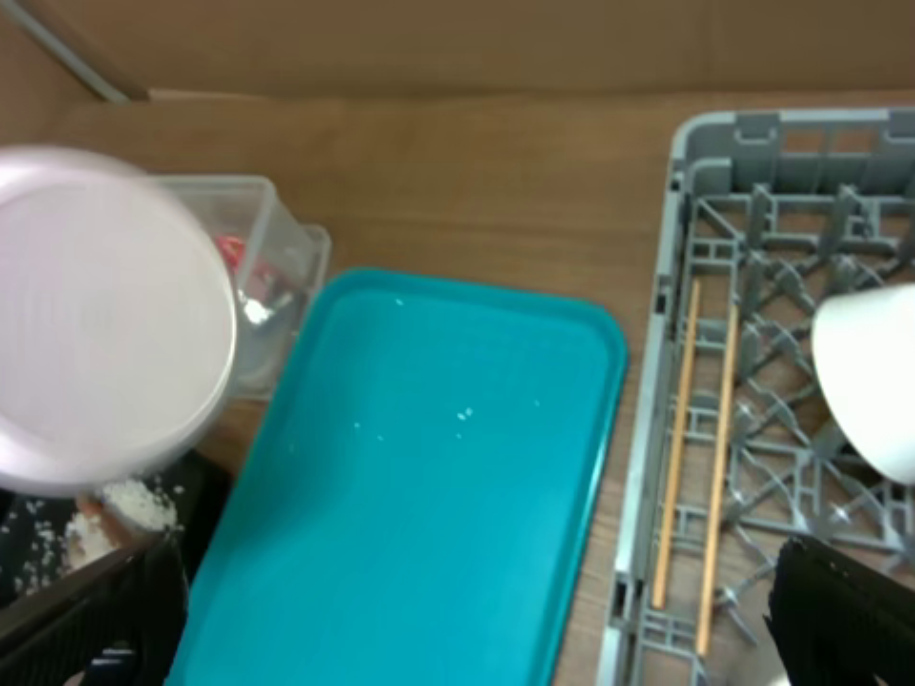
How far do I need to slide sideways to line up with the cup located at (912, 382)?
right: 229 millimeters
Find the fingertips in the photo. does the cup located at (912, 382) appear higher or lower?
higher
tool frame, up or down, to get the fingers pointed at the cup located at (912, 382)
down
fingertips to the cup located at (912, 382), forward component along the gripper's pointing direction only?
216 millimeters
